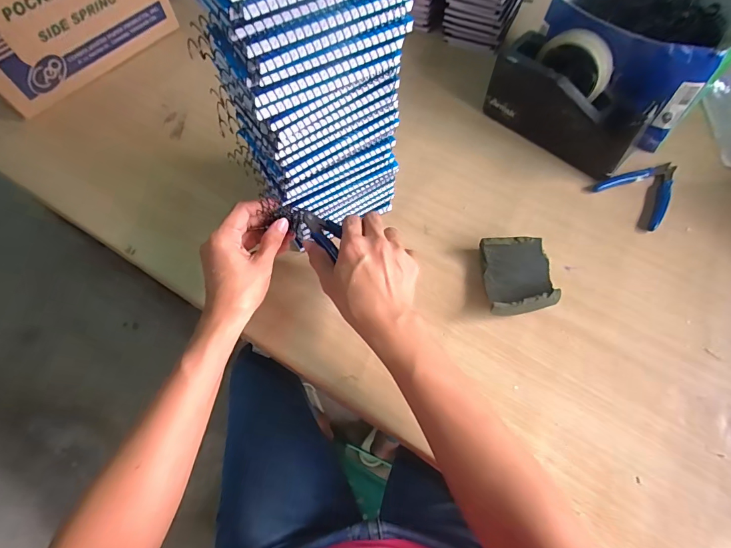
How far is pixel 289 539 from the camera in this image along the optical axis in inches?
18.90

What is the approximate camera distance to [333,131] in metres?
0.357

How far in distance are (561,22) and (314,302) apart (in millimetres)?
504

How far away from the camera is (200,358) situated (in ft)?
1.129

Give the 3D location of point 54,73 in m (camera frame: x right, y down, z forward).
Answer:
(-0.506, -0.326, 0.627)

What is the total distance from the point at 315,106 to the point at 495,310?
27.5 cm

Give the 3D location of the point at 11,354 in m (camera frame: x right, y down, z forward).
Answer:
(-1.390, 0.315, 1.516)

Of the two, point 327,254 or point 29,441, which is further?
point 29,441

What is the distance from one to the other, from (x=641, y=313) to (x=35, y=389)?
6.153 feet

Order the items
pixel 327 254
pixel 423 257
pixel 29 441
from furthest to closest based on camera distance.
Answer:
pixel 29 441 > pixel 423 257 > pixel 327 254

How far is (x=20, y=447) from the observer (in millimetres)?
1344

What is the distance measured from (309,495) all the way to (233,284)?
0.335 metres

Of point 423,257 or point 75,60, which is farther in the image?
point 75,60

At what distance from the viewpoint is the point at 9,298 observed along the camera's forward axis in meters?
1.618

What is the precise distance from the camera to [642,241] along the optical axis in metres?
0.495

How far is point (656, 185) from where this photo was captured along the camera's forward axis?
0.530m

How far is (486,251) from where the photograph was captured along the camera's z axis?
0.460 m

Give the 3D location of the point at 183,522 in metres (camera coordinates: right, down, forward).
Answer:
(-0.555, 0.758, 1.177)

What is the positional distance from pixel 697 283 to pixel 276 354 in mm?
518

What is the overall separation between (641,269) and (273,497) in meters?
0.555

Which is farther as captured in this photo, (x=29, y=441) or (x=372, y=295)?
(x=29, y=441)

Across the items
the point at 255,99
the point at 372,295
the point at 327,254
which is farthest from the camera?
the point at 327,254

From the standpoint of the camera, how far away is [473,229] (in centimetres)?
50.5
